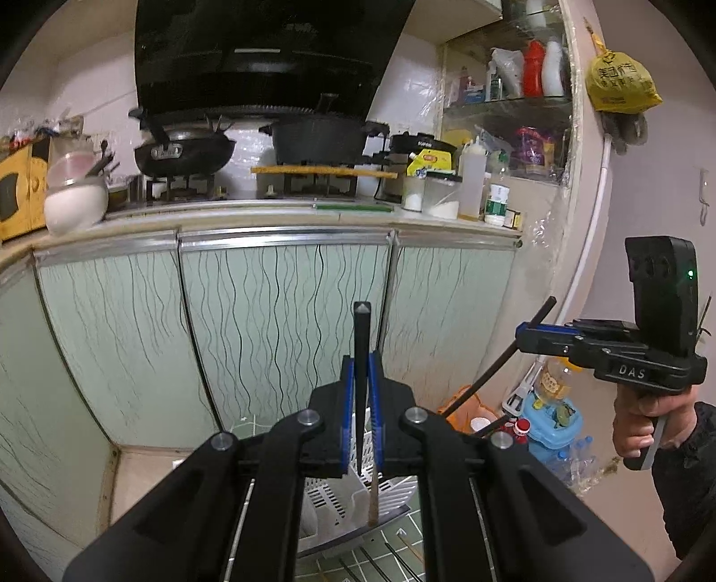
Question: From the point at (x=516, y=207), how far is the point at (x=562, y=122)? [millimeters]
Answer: It's about 335 mm.

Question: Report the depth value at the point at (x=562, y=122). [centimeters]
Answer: Depth: 52.2 cm.

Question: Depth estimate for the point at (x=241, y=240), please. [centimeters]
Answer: Depth: 48.7 cm.

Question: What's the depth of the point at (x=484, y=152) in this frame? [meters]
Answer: Depth: 0.639 m.

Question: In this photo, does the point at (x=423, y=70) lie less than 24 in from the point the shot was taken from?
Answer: No.

